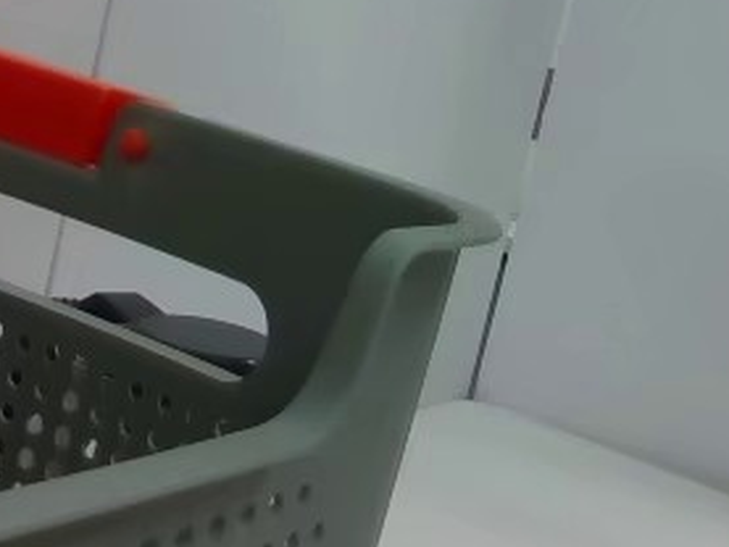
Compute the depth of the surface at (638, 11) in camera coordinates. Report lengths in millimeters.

909

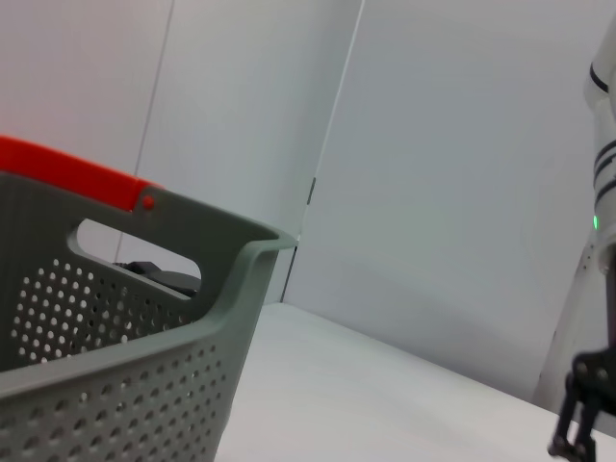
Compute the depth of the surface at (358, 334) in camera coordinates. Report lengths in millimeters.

858

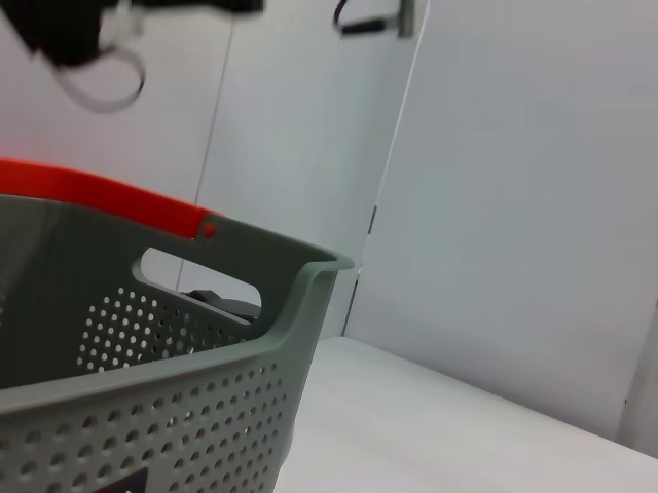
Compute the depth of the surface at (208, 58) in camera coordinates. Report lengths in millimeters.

565

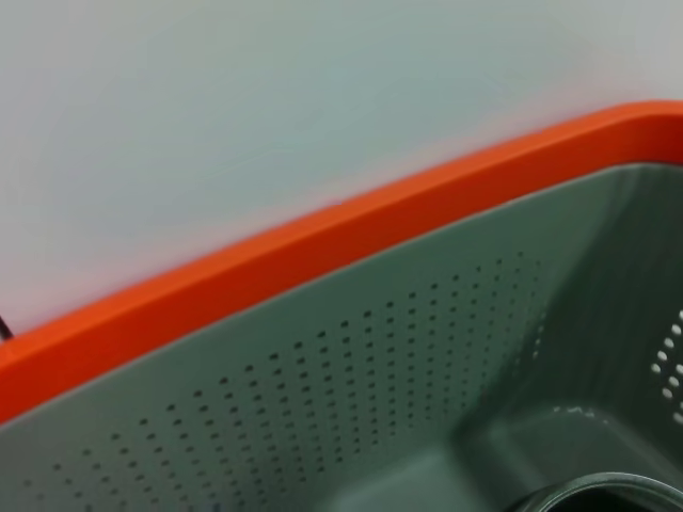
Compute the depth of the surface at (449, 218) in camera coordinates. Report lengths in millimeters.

236

